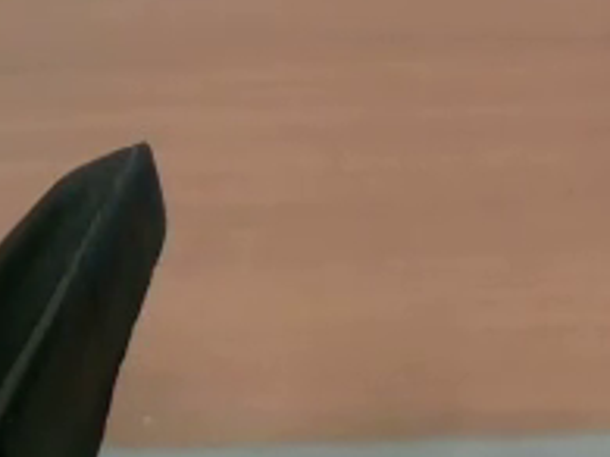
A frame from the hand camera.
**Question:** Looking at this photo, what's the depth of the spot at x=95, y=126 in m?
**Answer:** Around 0.510 m.

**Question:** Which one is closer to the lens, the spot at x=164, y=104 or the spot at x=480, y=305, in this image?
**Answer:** The spot at x=480, y=305.

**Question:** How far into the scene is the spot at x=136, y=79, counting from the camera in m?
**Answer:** Around 0.538 m.

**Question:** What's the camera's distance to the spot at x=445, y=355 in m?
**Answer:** Around 0.372 m.

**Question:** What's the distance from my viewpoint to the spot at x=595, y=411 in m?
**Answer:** Around 0.346 m.

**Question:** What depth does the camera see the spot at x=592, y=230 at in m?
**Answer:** Around 0.410 m.

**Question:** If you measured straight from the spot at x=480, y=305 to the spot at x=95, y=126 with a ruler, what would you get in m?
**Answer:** Around 0.220 m.

